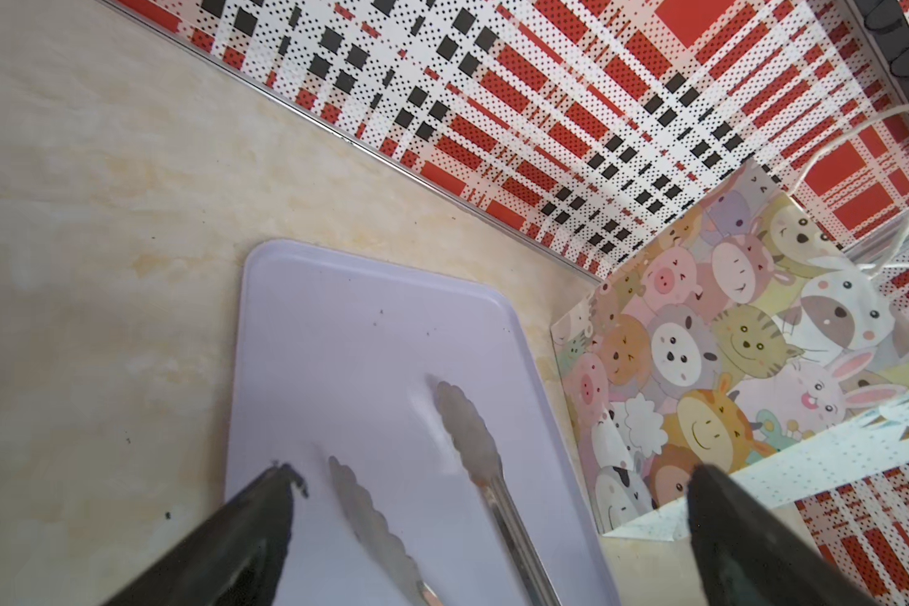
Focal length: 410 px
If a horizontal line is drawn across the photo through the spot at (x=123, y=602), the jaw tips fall above it.
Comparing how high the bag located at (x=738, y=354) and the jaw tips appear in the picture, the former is higher.
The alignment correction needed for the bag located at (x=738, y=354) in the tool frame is 7.5 inches right and 4.6 inches down.
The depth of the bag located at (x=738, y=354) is 12.4 inches.
